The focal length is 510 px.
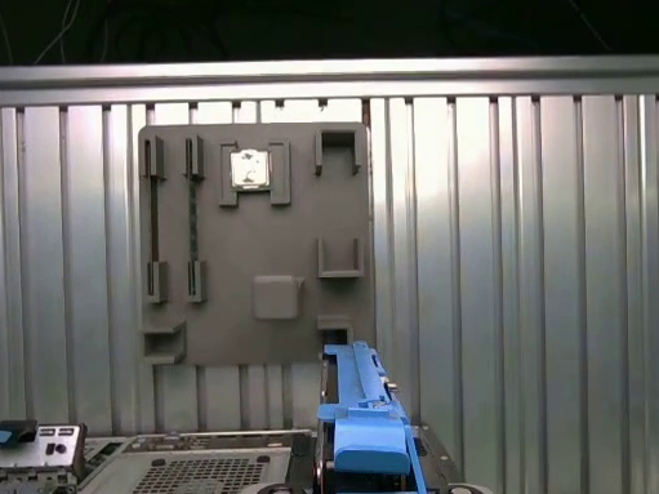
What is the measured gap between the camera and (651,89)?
482mm

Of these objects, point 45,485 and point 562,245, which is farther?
point 562,245

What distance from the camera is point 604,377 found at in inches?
18.75

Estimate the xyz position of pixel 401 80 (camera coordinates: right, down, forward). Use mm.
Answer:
(68, -155, 481)

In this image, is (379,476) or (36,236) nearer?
(379,476)

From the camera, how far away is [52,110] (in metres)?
0.47

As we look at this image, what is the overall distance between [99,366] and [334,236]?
24.9cm

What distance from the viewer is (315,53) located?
52.38 inches

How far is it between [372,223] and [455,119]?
0.414ft

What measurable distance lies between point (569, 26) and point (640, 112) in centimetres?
103.2

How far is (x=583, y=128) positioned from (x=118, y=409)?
511mm

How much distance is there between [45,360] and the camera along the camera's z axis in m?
0.47

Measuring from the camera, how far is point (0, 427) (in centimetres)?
33.3

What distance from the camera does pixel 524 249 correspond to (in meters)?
0.48

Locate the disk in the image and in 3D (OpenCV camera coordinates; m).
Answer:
(365, 443), at (0.009, 0.047, 0.120)

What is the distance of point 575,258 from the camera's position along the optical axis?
1.573 feet

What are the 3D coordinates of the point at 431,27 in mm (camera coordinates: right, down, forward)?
(266, -571, 1340)

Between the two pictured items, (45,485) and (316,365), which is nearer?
(45,485)

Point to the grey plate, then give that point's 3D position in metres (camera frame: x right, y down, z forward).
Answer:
(254,250), at (-0.068, 0.004, 0.464)
